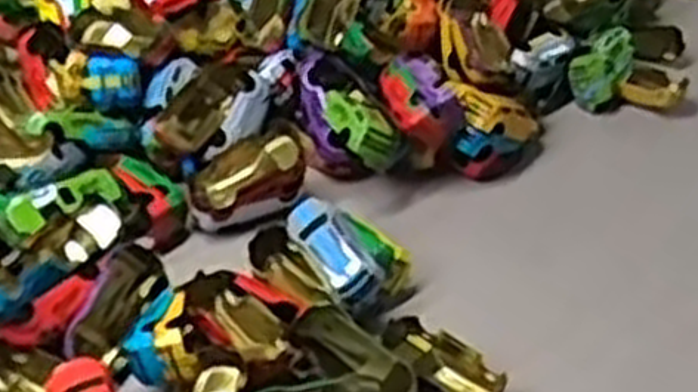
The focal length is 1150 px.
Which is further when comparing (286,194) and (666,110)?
(666,110)

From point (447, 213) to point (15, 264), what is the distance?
22.7 cm

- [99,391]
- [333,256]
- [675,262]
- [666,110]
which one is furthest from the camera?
[666,110]

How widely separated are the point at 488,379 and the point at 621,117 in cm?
23.6

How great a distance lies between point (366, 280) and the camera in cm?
56.8

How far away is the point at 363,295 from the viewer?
57.8cm

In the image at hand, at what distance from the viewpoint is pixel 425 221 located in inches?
25.01

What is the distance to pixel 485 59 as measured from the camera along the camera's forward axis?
719 mm

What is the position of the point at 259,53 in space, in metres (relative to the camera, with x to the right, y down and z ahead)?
(-0.055, -0.089, 0.735)

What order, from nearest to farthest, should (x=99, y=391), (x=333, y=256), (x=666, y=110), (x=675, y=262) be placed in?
(x=99, y=391) → (x=333, y=256) → (x=675, y=262) → (x=666, y=110)

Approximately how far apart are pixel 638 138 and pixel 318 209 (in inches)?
8.94

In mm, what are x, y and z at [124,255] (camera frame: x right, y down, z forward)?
(-110, 30, 592)

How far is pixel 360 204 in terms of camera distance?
2.138ft

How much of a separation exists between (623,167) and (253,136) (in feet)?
0.729

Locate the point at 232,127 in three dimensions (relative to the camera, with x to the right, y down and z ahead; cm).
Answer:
(-6.4, -3.8, 65.8)

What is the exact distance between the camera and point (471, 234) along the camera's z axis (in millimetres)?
632

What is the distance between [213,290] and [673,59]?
1.149 ft

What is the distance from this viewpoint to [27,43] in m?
0.704

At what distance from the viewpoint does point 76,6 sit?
0.733m

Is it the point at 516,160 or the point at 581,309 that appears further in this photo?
the point at 516,160

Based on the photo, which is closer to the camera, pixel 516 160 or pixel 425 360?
pixel 425 360

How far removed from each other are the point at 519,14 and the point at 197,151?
0.227m

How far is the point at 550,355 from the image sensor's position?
57.3cm
